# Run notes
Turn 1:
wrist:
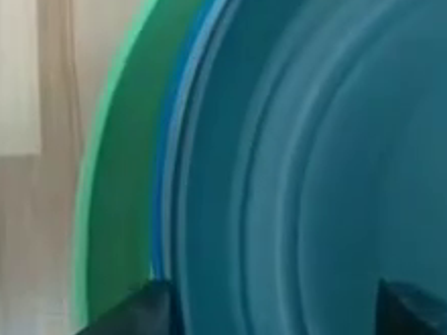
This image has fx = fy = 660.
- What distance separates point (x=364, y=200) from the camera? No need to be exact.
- 5 inches.
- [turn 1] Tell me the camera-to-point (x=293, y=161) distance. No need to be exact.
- 5 inches.
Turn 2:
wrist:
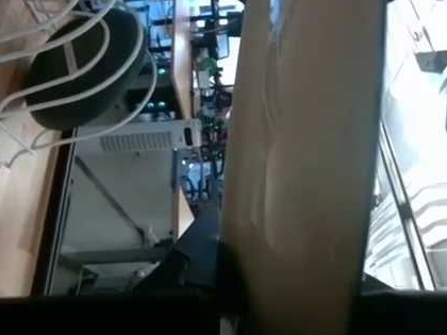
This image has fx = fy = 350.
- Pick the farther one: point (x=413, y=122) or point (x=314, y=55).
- Point (x=413, y=122).
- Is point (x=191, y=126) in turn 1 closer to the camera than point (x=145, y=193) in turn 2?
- Yes.
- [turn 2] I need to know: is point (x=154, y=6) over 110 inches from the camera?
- Yes.
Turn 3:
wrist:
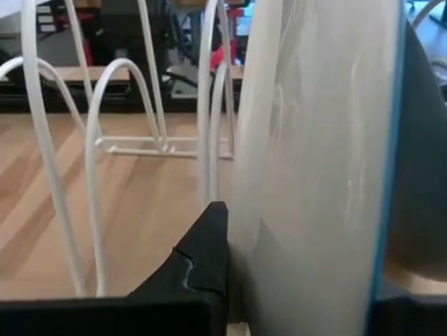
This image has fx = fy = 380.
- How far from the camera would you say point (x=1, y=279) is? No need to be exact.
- 11 inches.
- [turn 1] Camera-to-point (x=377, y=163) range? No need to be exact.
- 6 inches.
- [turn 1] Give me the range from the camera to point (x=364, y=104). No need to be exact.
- 6 inches.
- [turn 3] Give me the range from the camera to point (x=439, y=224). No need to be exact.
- 7 inches.
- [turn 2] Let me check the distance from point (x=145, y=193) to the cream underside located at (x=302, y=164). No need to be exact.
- 158 inches.
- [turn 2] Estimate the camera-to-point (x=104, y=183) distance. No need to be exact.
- 112 inches.
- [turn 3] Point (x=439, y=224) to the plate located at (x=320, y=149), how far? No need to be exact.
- 6 inches.
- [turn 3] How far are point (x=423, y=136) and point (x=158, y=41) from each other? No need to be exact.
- 15 inches.
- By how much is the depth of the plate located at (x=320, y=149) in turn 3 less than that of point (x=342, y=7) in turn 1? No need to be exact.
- 3 inches.
